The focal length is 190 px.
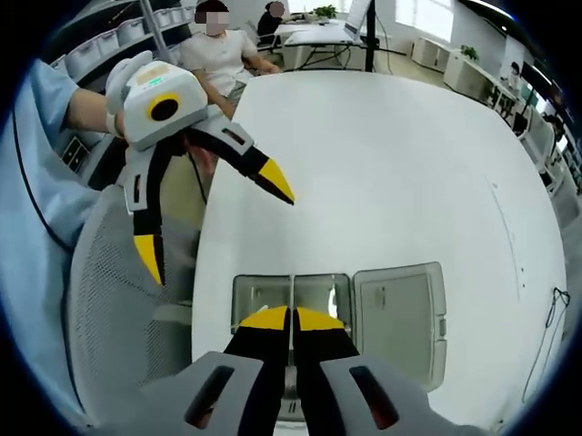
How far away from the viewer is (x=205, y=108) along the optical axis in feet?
0.449

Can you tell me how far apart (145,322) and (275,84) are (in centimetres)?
63.0

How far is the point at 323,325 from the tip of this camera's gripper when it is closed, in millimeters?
45

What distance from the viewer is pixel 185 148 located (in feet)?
0.612

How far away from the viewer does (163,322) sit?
0.681 ft

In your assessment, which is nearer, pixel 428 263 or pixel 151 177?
pixel 151 177

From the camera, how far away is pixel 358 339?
0.497 feet

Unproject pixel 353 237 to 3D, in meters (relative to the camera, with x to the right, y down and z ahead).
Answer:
(0.078, 0.019, 0.234)

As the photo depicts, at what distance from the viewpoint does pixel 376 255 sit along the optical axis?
0.220m

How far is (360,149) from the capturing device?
11.77 inches

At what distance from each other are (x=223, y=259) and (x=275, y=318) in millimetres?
171

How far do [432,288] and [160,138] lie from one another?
316 millimetres

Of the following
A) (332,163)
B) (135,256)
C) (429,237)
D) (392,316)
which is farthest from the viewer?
(332,163)

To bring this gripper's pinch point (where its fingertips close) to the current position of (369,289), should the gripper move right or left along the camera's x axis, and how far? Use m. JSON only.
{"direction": "right", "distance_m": 0.076}

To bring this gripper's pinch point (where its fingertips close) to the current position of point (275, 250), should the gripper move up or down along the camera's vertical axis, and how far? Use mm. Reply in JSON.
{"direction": "up", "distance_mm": 27}

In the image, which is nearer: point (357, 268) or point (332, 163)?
point (357, 268)

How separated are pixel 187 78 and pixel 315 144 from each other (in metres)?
0.251

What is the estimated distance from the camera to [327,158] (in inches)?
11.63

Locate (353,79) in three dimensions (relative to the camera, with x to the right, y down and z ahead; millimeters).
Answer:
(183, -425, 435)

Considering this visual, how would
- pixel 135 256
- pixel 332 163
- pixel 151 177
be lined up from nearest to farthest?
pixel 151 177 → pixel 135 256 → pixel 332 163

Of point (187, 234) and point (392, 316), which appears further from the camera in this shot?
point (187, 234)

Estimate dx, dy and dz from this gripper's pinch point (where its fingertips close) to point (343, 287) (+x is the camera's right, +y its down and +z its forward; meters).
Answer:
(0.047, 0.004, 0.054)

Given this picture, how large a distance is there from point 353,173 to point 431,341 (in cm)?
25.7

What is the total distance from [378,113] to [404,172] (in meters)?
0.173

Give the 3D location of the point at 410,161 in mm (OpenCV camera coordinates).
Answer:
(208, -107, 279)

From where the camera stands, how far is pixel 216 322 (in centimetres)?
20.4

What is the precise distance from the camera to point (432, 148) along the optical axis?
289mm
